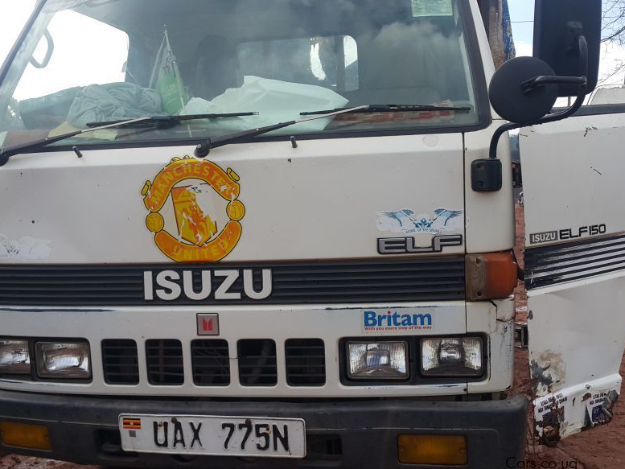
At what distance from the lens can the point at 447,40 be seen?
2.81 meters

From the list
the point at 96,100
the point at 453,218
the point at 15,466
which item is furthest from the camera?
the point at 15,466

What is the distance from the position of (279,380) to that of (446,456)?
2.31 feet

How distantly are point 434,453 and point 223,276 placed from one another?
3.49 ft

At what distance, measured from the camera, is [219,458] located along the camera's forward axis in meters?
2.62

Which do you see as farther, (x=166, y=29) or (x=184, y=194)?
(x=166, y=29)

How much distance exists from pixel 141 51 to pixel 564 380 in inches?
97.2

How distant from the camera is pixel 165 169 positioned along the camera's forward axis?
2.57 m

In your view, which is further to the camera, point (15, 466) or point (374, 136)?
point (15, 466)

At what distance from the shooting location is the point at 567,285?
110 inches

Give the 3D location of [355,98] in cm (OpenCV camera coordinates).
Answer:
(18, -57, 277)

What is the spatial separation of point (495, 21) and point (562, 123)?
1.15m

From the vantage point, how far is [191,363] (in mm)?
2638

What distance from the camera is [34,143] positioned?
2699 mm

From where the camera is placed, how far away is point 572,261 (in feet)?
9.25

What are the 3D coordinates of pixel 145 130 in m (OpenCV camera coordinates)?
(-0.69, -0.43, 2.74)

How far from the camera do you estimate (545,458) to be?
11.6 ft

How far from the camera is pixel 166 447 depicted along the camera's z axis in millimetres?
2630

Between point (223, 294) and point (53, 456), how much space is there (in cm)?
104

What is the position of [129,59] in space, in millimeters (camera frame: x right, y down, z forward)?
(-885, -846, 3172)

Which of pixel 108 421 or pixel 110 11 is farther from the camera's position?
pixel 110 11

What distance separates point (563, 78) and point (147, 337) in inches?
72.8

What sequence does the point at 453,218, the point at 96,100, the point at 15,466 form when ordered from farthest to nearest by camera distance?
1. the point at 15,466
2. the point at 96,100
3. the point at 453,218
